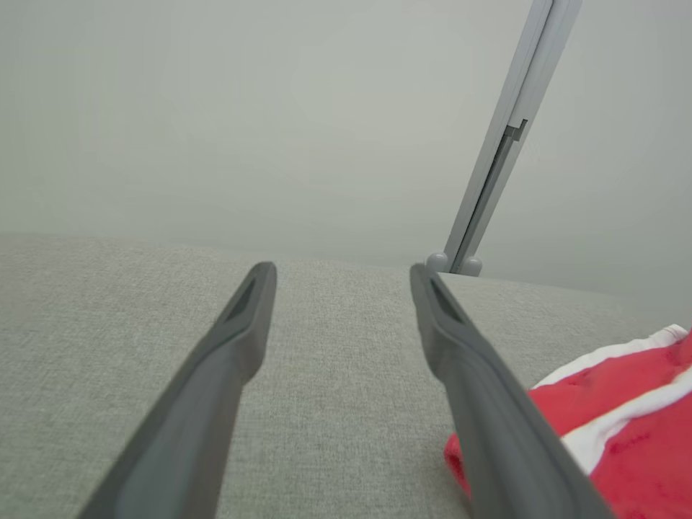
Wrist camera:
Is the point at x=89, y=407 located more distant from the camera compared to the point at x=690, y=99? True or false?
false
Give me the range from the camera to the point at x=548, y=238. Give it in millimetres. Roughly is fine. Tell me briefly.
Estimated at 675 mm.
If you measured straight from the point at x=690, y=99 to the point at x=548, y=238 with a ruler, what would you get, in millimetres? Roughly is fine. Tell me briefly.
I get 317 mm.
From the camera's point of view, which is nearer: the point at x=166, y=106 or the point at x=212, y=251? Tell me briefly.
The point at x=212, y=251 is closest.
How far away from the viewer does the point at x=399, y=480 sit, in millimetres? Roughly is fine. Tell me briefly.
Roughly 178 mm.
